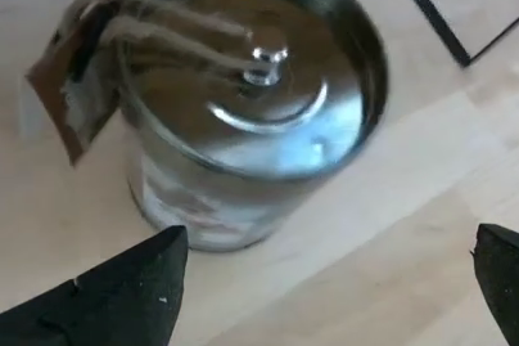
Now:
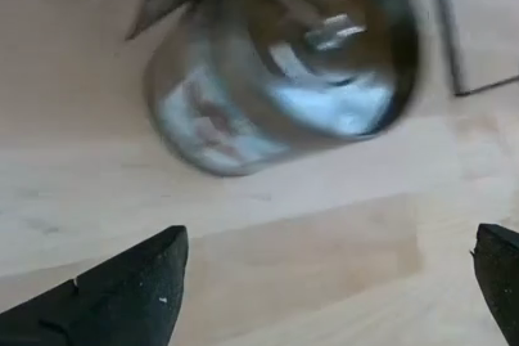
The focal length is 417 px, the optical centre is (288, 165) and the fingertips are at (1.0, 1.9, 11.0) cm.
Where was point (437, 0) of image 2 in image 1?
out of view
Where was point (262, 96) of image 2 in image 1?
[212, 168]
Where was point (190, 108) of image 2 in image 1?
[161, 201]
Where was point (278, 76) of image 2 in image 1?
[227, 139]
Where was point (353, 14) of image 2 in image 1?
[274, 39]
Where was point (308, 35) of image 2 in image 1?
[247, 76]
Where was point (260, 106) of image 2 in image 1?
[214, 178]
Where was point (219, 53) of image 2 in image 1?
[150, 145]
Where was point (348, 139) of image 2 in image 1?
[330, 170]
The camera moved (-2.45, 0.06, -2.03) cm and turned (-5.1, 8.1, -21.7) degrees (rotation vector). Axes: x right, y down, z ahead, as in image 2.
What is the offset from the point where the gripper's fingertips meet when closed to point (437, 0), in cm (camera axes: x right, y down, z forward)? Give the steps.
Same point in image 1: out of view, so can't triangulate
Estimated depth: about 29.9 cm
Right of the camera = (x - centre x) * depth / focal length = (437 - 288) * 29.9 / 417 = 10.7 cm
Down from the camera = (y - centre y) * depth / focal length = (0 - 165) * 29.9 / 417 = -11.8 cm
Offset = (right, down, depth) - fingertips = (10.7, -11.8, 29.9) - (1.0, 1.9, 11.0) = (9.7, -13.7, 18.9) cm
Is that point where the fingertips would close? no
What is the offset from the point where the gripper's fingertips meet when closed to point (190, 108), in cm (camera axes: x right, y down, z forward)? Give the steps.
Same point in image 1: (161, 201)
Lens distortion: small
Corrected for the turn = (161, 201) rotated by (5.1, -8.1, 21.7) degrees = (97, 102)
Shift in x = 97 - 190 = -93 px
Pixels from centre = 97 - 288 = -191 px
Depth = (focal length * move right - pixels from centre * move ahead) / shift = (417 * (-2.45) - (-191) * (-2.03)) / (-93) = (-1021.65 - 387.73) / (-93) = -1409.38 / (-93) = 15.2 cm
Right of the camera = (x - centre x) * depth / focal length = (190 - 288) * 15.2 / 417 = -3.6 cm
Down from the camera = (y - centre y) * depth / focal length = (108 - 165) * 15.2 / 417 = -2.1 cm
Offset = (right, down, depth) - fingertips = (-3.6, -2.1, 15.2) - (1.0, 1.9, 11.0) = (-4.6, -4.0, 4.2) cm
Is that point where the fingertips would close? no
